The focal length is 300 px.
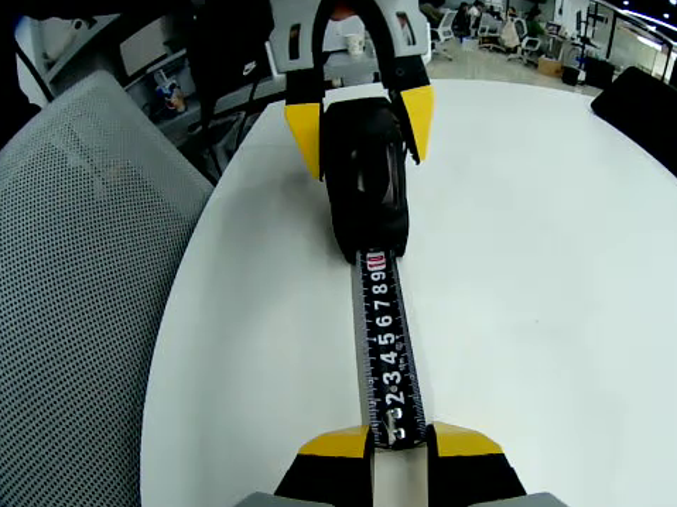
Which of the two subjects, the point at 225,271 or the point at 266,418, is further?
the point at 225,271

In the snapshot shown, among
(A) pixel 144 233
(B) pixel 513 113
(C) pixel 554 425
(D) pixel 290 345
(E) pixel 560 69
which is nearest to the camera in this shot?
(C) pixel 554 425

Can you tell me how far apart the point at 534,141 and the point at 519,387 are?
0.916ft

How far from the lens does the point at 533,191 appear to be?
20.8 centimetres

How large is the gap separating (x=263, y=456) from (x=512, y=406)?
122 mm

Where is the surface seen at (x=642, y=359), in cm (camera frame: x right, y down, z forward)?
(17.2, 5.7, 9.7)

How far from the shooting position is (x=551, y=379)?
111 mm

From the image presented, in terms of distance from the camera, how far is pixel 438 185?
0.229m

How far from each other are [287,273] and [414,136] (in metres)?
0.117

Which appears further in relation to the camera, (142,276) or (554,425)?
(142,276)

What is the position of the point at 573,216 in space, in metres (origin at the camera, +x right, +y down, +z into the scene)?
(0.180, -0.035, 0.182)

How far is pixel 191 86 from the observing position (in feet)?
3.302

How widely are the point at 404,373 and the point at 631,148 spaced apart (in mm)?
449

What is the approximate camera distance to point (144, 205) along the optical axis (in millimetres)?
240

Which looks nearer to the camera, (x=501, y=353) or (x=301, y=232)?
(x=501, y=353)

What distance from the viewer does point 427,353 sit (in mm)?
138

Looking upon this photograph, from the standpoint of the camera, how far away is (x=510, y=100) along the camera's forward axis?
36.3 cm

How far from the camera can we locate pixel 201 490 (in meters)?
0.107

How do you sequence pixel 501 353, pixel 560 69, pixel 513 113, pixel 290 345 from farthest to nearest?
1. pixel 560 69
2. pixel 513 113
3. pixel 290 345
4. pixel 501 353

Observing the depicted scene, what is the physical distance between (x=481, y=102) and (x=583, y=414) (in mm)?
409

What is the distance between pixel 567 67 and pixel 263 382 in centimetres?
489.0

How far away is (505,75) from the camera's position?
9.135 feet

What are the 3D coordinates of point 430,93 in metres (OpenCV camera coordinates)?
(0.050, -0.097, 0.156)
